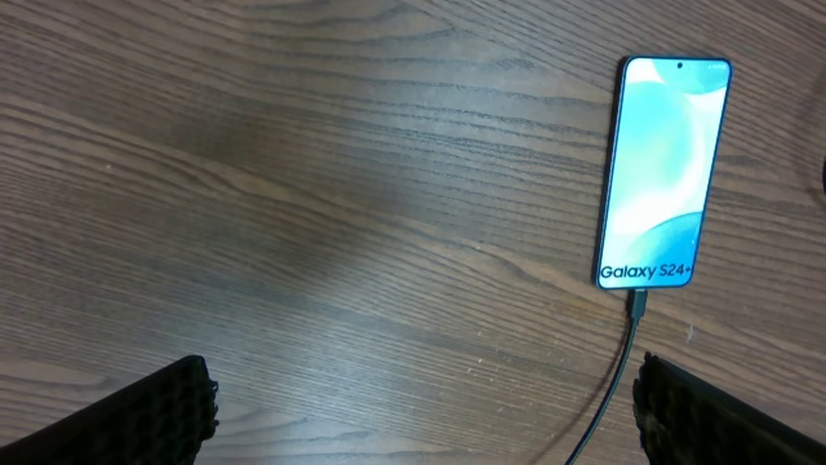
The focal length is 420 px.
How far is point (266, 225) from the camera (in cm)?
26.6
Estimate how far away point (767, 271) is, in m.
0.325
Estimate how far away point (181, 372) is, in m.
0.084
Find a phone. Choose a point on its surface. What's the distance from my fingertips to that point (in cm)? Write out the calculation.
Where the fingertips would meet: at (410, 381), depth ≈ 9.5 cm
Phone: at (673, 94), depth ≈ 27.0 cm
Forward = object depth − fingertip depth = 27.0 − 9.5 = 17.5 cm
Right of the fingertips ≈ 16.9 cm
Down from the fingertips ≈ -12.3 cm
Distance = √(forward² + right² + down²) = √(17.5² + 16.9² + (-12.3)²) = 27.3 cm
